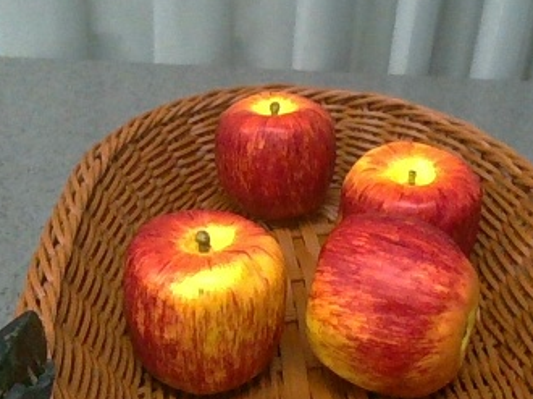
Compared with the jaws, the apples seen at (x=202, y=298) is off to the left.
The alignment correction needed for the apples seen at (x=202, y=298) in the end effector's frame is 0.02 meters left and 0.08 meters down.
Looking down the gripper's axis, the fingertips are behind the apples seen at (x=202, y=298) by 0.11 meters.
